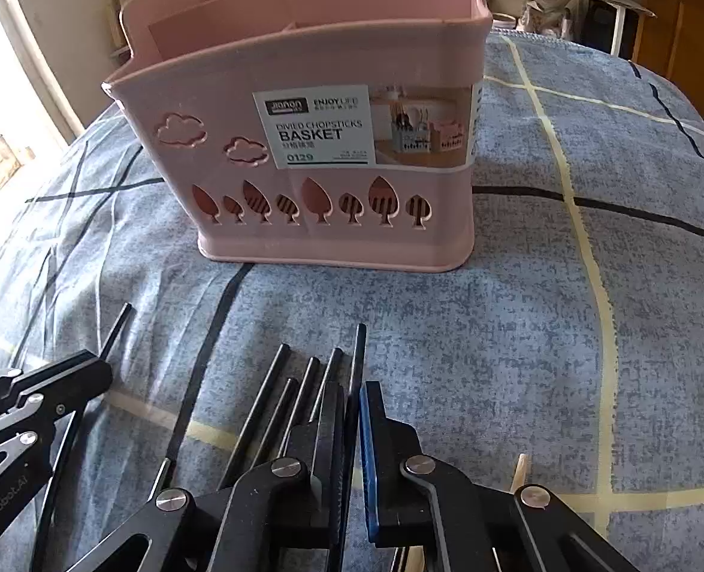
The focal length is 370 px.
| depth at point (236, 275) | 17.9 centimetres |
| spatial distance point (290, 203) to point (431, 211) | 6.1 centimetres |
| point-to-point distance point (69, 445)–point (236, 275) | 12.9 centimetres |
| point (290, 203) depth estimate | 15.8 centimetres |
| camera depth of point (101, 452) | 13.2 centimetres |
